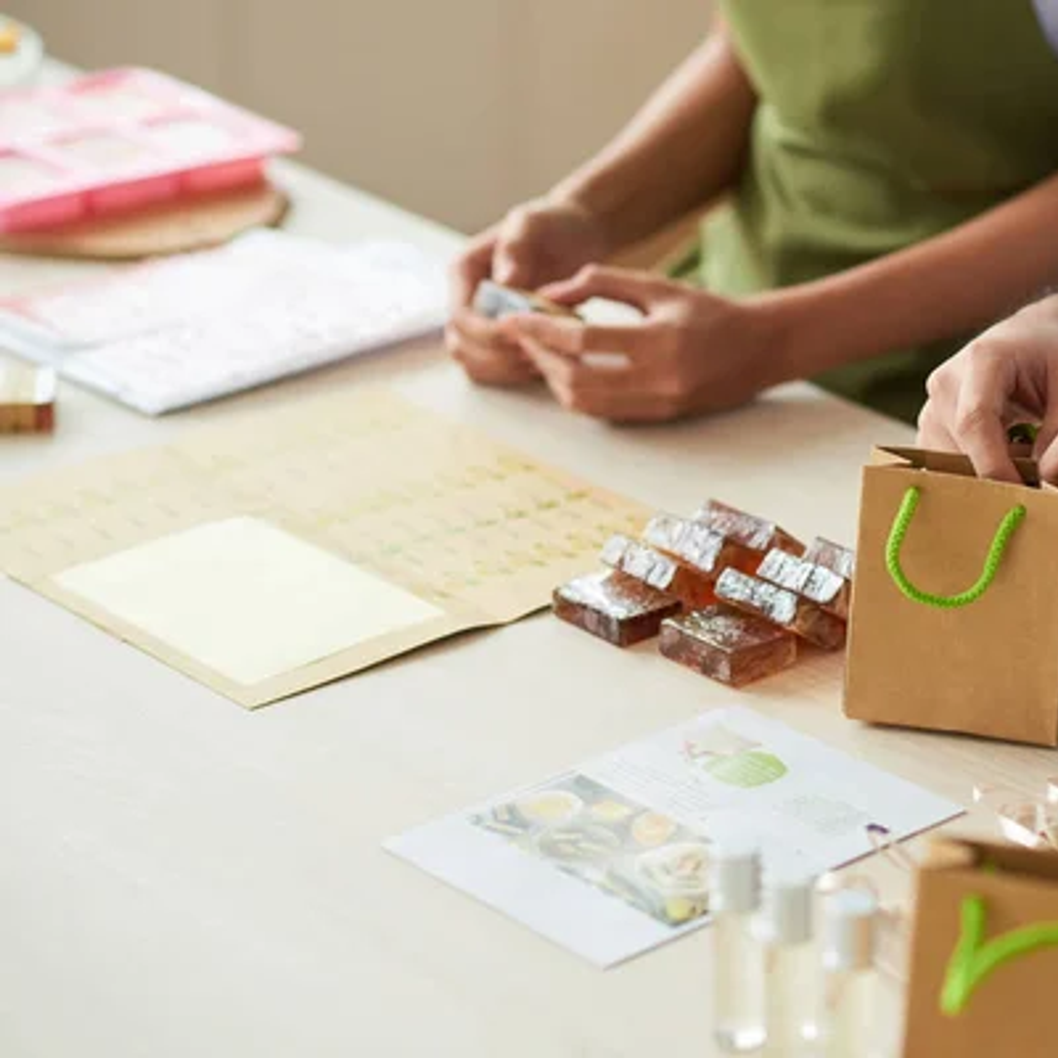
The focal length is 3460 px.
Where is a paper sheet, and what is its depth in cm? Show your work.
Location: (662, 831)
Opposite edges: (403, 858), (953, 805)
Span in the image = sqrt((953 - 403)**2 + (858 - 805)**2) = 553 px
Actual span ~ 22.9 cm
Distance from the camera = focal length * actual span / span in the image = 3460 * 22.9 / 553 = 143.3 cm
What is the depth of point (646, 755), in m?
1.489
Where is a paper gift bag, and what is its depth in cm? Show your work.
Location: (964, 601)
Opposite edges: (937, 453), (987, 736)
Span in the image = sqrt((987 - 937)**2 + (736 - 453)**2) = 287 px
Actual span ~ 12.3 cm
Distance from the camera = focal length * actual span / span in the image = 3460 * 12.3 / 287 = 148.3 cm
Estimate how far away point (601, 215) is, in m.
2.149
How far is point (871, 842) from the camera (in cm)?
142.7
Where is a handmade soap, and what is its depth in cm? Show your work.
Location: (728, 644)
Opposite edges: (662, 636), (797, 654)
Span in the image = sqrt((797 - 662)**2 + (654 - 636)**2) = 136 px
Actual span ~ 6.2 cm
Distance from the camera = focal length * actual span / span in the image = 3460 * 6.2 / 136 = 157.7 cm
